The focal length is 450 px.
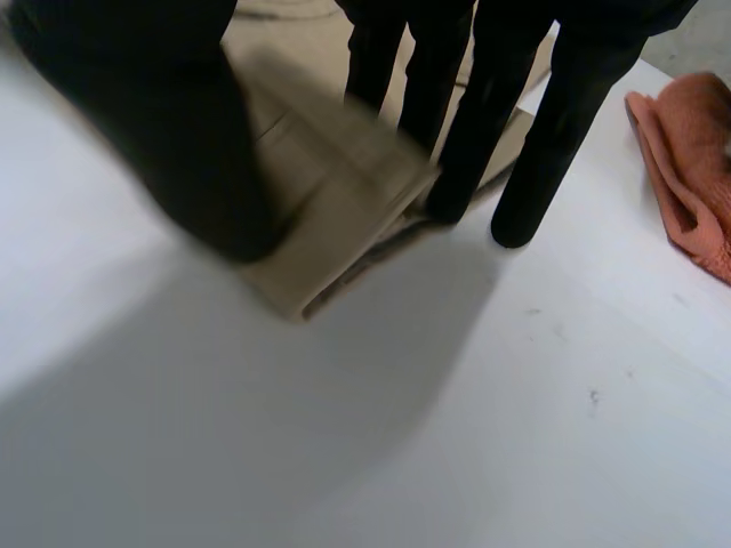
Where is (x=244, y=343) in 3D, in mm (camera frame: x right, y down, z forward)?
(-34, 21, 130)

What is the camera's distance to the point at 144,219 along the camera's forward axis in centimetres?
14.2

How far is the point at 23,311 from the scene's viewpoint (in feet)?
0.387

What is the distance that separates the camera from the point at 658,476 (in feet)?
0.469

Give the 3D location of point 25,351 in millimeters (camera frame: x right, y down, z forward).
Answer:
(-85, 21, 113)

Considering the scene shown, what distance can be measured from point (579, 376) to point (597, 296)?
4.8cm

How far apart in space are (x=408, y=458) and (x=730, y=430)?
0.433 feet

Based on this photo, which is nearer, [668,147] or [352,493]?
[352,493]

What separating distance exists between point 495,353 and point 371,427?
0.051 metres

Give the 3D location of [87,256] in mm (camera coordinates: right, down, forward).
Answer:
(-80, -4, 130)

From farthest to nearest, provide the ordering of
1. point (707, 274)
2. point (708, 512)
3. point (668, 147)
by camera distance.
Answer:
point (668, 147) → point (707, 274) → point (708, 512)

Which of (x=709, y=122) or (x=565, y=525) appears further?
(x=709, y=122)

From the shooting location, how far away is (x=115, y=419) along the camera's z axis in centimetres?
11.1

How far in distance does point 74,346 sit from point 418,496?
3.91 inches

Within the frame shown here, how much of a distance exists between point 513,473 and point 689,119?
0.911 ft

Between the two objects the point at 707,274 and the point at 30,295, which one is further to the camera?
the point at 707,274

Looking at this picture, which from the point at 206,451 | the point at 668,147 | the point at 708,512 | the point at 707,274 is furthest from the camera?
the point at 668,147

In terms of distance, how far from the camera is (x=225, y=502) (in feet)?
0.356

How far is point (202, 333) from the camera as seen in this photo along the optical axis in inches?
5.04

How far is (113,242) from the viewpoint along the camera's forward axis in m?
0.135

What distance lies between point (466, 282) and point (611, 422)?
2.63 inches

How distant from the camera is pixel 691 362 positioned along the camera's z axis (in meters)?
0.183

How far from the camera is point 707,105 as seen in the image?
288 mm
